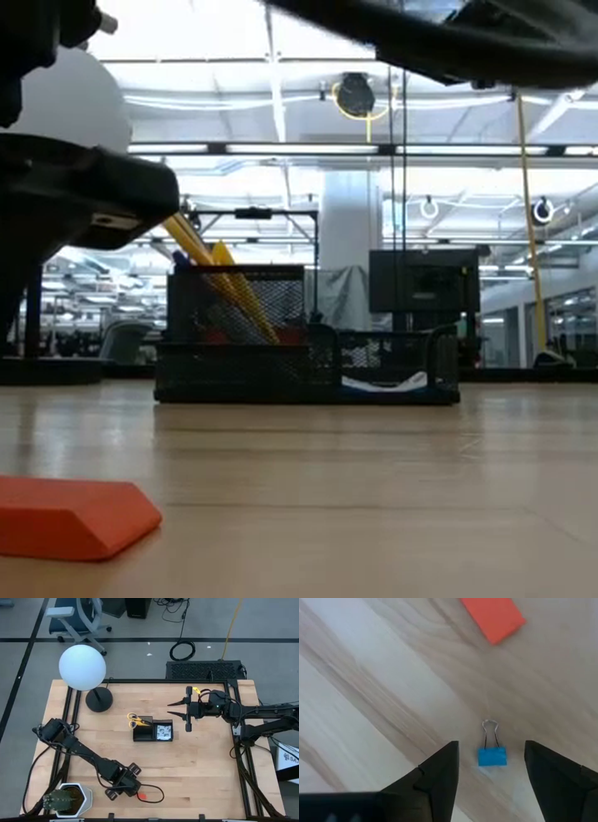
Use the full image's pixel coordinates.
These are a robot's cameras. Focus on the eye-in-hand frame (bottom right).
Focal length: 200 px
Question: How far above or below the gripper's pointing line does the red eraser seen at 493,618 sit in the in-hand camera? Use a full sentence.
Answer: In the wrist camera image, the vertical offset of the red eraser seen at 493,618 from the gripper's pointing line is 6.5 centimetres up.

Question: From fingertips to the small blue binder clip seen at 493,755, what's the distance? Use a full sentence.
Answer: The small blue binder clip seen at 493,755 lies roughly 0.5 centimetres from the fingertips.

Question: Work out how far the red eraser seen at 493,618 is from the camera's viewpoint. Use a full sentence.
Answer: From the viewpoint of this photo, the red eraser seen at 493,618 is 9.7 centimetres away.

